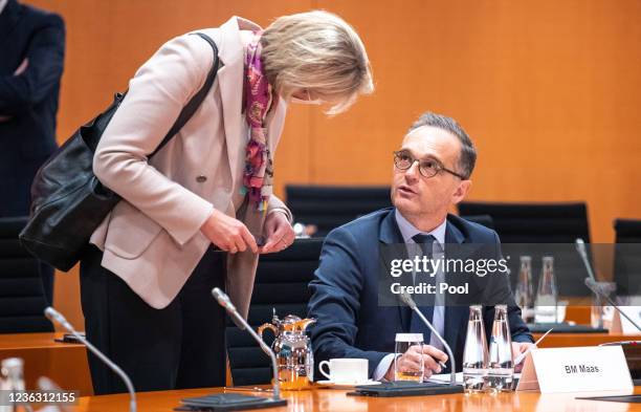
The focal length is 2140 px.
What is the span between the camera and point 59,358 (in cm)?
638

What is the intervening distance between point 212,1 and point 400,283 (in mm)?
9459

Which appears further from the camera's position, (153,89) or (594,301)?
(594,301)

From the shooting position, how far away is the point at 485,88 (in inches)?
614

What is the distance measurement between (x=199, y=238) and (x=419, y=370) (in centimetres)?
62

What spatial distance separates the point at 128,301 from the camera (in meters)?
5.06

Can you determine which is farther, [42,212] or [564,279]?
[564,279]

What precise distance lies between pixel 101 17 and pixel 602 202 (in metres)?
4.11

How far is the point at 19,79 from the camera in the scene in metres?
9.44

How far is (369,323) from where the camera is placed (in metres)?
5.96

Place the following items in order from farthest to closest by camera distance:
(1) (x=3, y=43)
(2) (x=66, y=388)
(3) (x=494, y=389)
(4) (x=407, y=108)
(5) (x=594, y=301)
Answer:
(4) (x=407, y=108), (1) (x=3, y=43), (5) (x=594, y=301), (2) (x=66, y=388), (3) (x=494, y=389)

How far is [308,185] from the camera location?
1399 cm

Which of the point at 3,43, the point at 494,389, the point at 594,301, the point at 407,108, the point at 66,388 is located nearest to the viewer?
the point at 494,389

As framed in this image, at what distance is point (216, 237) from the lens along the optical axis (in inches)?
198

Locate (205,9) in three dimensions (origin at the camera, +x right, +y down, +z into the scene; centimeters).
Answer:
(-78, -133, 1456)

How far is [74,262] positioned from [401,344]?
2.71 feet

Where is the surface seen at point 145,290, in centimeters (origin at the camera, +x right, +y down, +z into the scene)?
(-41, 20, 500)

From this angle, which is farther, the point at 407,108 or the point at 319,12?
the point at 407,108

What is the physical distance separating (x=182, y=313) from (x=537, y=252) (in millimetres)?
3951

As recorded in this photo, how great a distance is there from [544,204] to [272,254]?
5604 mm

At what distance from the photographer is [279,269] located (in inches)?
277

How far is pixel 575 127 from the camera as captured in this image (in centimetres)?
1579

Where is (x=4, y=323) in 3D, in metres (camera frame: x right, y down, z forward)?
(-1.15, 0.43, 7.82)
